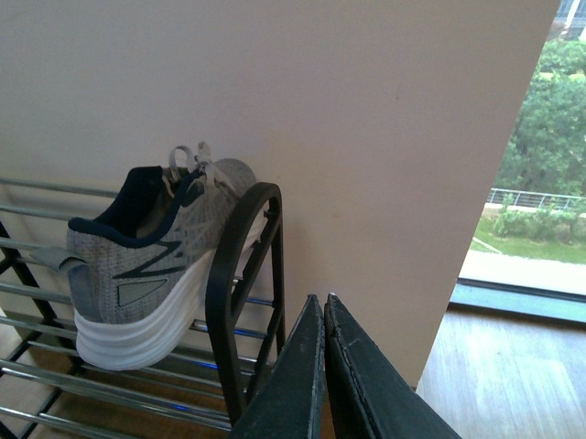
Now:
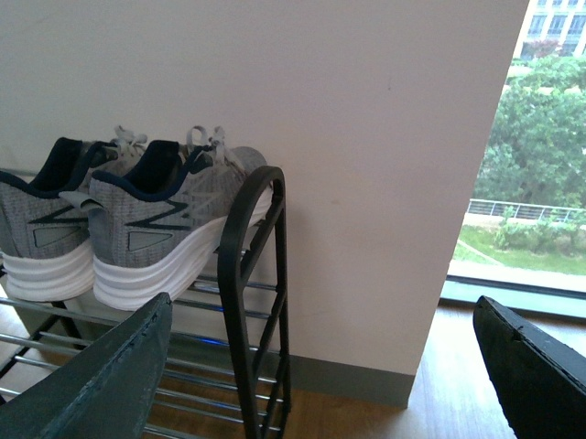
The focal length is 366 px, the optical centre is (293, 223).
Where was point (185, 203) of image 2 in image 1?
[178, 241]
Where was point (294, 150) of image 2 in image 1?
[292, 158]
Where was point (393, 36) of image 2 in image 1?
[398, 35]
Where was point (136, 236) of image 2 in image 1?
[127, 288]
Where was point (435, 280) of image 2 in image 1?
[444, 288]
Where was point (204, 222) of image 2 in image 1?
[199, 257]
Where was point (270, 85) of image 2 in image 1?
[264, 91]
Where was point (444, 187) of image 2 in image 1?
[452, 193]
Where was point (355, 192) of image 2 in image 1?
[358, 200]
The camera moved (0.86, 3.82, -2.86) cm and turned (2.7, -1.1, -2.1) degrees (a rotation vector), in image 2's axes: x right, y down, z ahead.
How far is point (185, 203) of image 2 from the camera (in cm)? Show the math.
Match in image 1: (178, 241)
Lens distortion: small
Corrected for the turn = (178, 241) rotated by (-2.7, 1.1, 2.1) degrees = (184, 254)
Shift in y = 254 - 203 = 51 px
Pixels from centre = 254 - 223 = 31 px
Depth = (focal length * move down - pixels from centre * move ahead) / shift = (366 * 3.82 - 31 * (-2.86)) / 51 = (1398.12 - (-88.66)) / 51 = 1486.78 / 51 = 29.2 cm
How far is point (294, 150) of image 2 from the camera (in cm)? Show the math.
Match in image 1: (292, 158)
Lens distortion: small
Corrected for the turn = (292, 158) rotated by (-2.7, 1.1, 2.1) degrees = (301, 176)
Shift in y = 176 - 150 = 26 px
Pixels from centre = 176 - 223 = -47 px
Depth = (focal length * move down - pixels from centre * move ahead) / shift = (366 * 3.82 - (-47) * (-2.86)) / 26 = (1398.12 - 134.42) / 26 = 1263.7 / 26 = 48.6 cm
